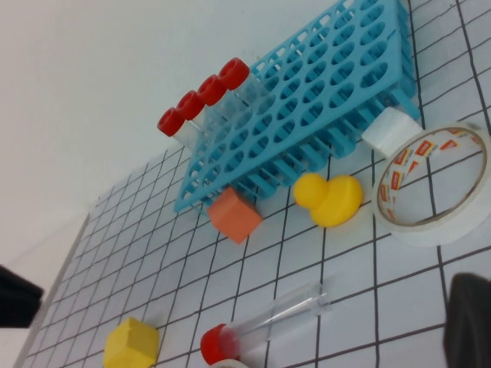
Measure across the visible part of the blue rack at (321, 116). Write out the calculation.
True size ≈ 28.6 cm
Opposite edges: (174, 210), (408, 36)
Size in pixels = √((408 - 174)² + (210 - 36)²) = 292 px
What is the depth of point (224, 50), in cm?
68.3
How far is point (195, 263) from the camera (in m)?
0.533
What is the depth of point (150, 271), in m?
0.590
